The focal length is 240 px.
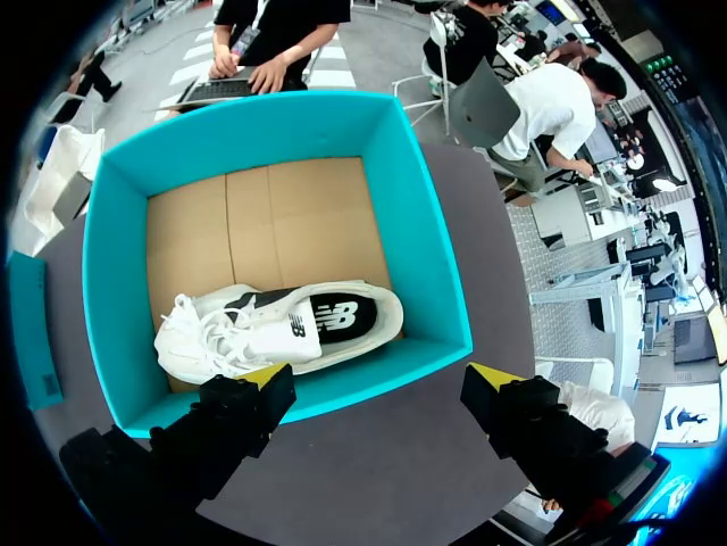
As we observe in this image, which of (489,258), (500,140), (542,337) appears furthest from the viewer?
(542,337)

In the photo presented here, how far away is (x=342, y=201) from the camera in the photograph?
32.7cm

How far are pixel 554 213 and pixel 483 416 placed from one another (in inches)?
82.75

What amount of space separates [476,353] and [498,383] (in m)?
0.34

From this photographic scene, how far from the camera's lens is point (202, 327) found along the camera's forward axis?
17.3 centimetres

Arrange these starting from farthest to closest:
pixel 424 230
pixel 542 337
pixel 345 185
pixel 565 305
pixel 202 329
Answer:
1. pixel 565 305
2. pixel 542 337
3. pixel 345 185
4. pixel 424 230
5. pixel 202 329

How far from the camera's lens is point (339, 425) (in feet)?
0.95

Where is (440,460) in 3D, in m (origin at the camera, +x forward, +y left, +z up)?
(0.336, -0.109, -0.328)

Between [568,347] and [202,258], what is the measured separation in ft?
8.84

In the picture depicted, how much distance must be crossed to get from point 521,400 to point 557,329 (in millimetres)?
2293

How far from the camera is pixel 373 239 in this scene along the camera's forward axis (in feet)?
1.11

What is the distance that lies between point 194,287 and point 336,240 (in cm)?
20.7

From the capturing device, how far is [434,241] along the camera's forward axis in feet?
0.76

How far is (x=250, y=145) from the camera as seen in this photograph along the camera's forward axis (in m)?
0.23

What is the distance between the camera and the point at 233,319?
0.19 m

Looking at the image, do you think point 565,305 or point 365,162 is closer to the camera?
point 365,162

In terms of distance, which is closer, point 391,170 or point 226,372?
point 226,372

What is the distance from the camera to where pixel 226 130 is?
18.7cm

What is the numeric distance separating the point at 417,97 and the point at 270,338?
2.04m

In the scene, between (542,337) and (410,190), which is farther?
(542,337)

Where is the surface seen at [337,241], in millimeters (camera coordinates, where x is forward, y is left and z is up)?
(319, 57, 52)

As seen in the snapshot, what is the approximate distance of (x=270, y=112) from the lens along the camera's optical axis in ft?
0.63

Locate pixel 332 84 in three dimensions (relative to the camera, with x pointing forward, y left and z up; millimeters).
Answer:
(1234, 334, 1361)
